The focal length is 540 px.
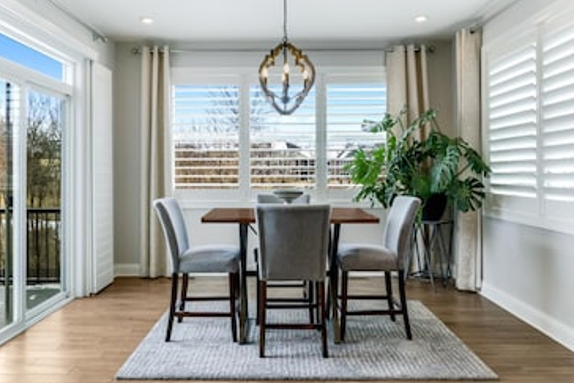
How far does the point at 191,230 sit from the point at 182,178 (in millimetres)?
569

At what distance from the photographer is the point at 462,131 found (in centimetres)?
513

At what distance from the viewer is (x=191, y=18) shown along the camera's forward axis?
4722 millimetres

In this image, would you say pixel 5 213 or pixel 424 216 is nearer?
pixel 5 213

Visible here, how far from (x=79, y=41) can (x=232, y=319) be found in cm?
279

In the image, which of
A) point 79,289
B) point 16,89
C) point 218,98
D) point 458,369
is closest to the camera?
point 458,369

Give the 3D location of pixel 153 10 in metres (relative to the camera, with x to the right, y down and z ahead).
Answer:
(-1.14, -1.55, 4.46)

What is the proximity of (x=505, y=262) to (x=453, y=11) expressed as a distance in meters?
2.19

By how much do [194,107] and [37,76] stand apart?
1938 mm

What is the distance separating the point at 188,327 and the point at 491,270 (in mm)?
2706

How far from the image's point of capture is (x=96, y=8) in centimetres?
439

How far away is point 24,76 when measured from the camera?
3809 millimetres

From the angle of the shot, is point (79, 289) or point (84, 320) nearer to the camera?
point (84, 320)

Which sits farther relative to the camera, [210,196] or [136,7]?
[210,196]

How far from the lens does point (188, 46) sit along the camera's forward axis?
5659 millimetres

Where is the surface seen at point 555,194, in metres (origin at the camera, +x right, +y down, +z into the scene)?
(1.82, 0.02, 3.75)

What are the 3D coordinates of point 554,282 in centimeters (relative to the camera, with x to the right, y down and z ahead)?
(182, 62, 380)

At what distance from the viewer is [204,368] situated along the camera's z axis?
309cm

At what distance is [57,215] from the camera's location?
4.52m

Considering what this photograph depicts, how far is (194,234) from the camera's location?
5.74 metres

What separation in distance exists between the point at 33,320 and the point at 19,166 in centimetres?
119

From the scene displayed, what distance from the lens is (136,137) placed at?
5.65 metres

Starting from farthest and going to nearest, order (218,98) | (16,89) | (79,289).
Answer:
(218,98) → (79,289) → (16,89)
